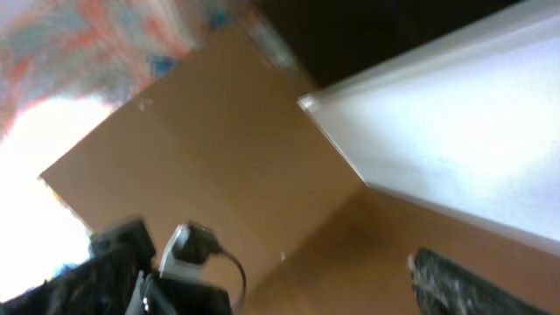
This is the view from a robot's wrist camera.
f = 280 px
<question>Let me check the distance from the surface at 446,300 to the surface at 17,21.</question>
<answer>295.8 centimeters</answer>
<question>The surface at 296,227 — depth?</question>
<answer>104.6 centimeters</answer>
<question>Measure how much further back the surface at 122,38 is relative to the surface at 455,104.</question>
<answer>179.1 centimeters</answer>
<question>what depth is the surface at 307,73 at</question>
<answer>95.6 centimeters</answer>
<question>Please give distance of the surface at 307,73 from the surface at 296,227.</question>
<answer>54.9 centimeters</answer>
